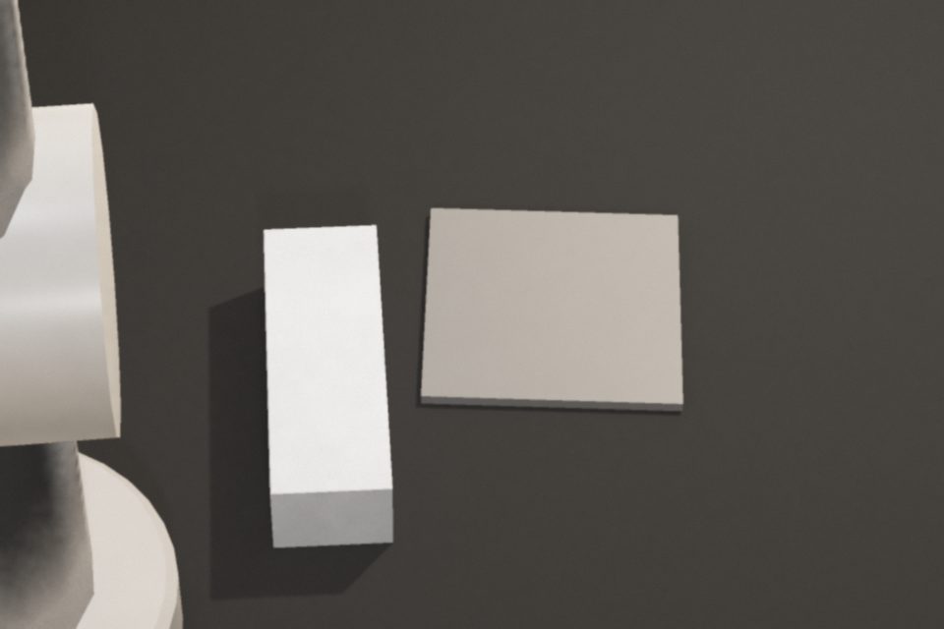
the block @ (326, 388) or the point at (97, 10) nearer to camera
The block @ (326, 388).
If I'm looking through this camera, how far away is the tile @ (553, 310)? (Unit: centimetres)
115.7 centimeters.
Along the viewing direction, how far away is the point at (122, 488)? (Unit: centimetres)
105.4 centimeters.
